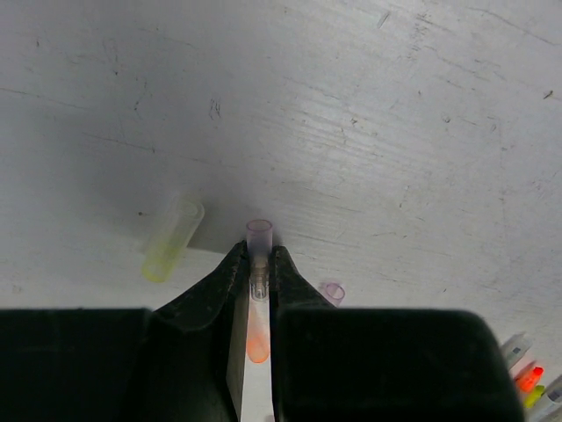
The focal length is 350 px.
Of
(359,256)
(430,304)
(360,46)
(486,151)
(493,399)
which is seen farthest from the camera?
(430,304)

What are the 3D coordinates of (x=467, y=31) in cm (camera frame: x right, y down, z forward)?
(5.8, -5.5, 10.2)

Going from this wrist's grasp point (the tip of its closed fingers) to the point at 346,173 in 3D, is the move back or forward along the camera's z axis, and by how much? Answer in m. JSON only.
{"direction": "back", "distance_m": 0.020}

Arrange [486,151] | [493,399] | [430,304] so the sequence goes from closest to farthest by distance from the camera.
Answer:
1. [493,399]
2. [486,151]
3. [430,304]

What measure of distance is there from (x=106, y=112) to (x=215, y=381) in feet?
0.284

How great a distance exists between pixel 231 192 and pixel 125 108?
4.6 centimetres

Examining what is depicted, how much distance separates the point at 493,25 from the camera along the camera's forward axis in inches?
4.00

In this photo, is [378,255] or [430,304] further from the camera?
[430,304]

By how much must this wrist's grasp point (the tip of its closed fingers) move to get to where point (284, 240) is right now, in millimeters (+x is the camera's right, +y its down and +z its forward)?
(9, -6, -1)

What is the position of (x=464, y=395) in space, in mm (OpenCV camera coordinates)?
(16, 16, 29)

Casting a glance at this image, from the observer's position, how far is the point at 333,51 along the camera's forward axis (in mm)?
102

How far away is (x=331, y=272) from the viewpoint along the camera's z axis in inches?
6.47

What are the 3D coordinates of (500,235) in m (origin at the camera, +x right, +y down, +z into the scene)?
(0.105, 0.010, 0.158)

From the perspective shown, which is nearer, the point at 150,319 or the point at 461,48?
the point at 150,319

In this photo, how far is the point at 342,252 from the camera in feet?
0.512

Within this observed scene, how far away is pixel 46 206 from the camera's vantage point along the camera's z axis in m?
0.128

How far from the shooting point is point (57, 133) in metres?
0.111

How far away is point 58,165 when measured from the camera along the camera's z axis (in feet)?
0.387

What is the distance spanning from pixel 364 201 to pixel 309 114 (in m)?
0.045

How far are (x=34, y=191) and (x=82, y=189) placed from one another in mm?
17

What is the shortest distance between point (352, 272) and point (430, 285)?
45 mm

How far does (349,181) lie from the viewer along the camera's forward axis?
0.132 meters

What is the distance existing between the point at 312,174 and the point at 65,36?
0.087 meters

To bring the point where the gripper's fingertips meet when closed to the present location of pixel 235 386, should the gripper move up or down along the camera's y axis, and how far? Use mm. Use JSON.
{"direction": "down", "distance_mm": 33}

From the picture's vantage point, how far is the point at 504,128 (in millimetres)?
123

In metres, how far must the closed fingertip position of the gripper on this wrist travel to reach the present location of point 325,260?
0.030
